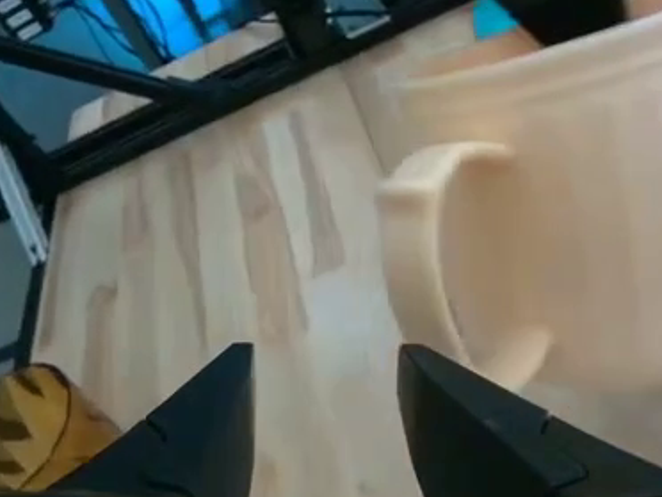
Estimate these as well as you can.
Is the handle positioned left of the gripper?
1) Yes
2) No
2
To keep away from the mug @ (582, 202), should the gripper head left or head right?
1) left
2) right
1
